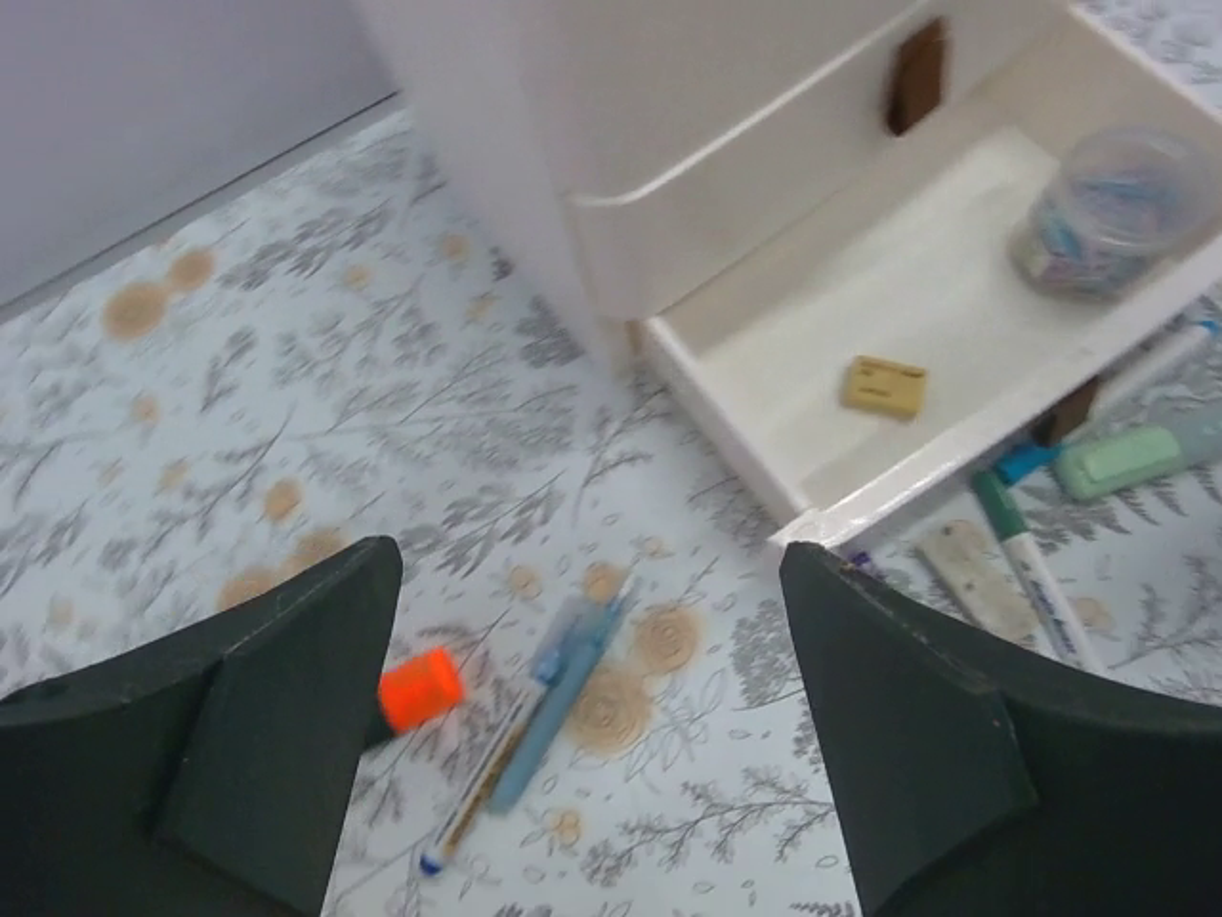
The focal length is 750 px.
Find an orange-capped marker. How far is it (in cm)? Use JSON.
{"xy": [422, 688], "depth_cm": 33.2}
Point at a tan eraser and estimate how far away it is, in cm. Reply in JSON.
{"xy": [884, 386], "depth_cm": 33.9}
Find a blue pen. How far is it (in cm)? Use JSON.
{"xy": [592, 640], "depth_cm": 33.4}
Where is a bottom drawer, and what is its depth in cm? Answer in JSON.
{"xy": [898, 272], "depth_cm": 37.1}
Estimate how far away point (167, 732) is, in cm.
7.2
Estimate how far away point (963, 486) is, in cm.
34.2
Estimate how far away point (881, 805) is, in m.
0.102
